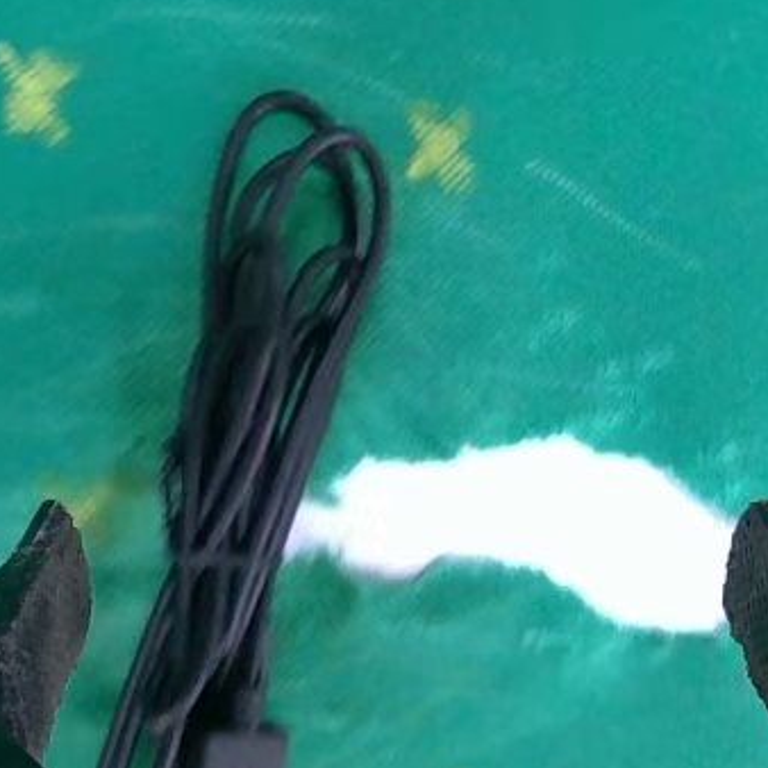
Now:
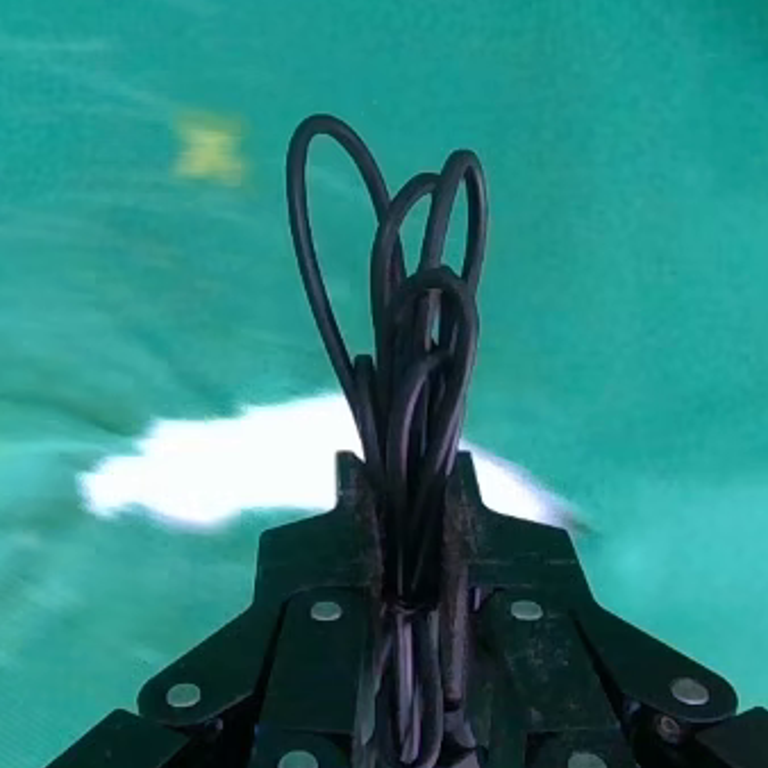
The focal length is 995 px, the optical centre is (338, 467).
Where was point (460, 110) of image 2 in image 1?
[726, 113]
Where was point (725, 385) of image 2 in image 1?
out of view
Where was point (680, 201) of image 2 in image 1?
out of view
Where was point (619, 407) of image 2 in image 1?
out of view
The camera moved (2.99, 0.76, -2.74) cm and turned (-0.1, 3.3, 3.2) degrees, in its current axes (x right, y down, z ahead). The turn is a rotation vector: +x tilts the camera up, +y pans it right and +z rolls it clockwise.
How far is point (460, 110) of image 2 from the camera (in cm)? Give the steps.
Same point in image 1: (726, 113)
Lens distortion: small
Corrected for the turn = (726, 113) rotated by (0.1, -3.3, -3.2) degrees = (642, 99)
Disparity in x = 642 - 460 = 182 px
Pixels from centre = 642 - 338 = 304 px
Depth = (focal length × move right - pixels from centre × move ahead) / disparity = (995 × 2.99 - 304 × (-2.74)) / 182 = (2975.05 - (-832.96)) / 182 = 3808.01 / 182 = 20.9 cm
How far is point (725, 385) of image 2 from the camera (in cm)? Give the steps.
Same point in image 1: out of view, so can't triangulate
Depth ≈ 22.9 cm
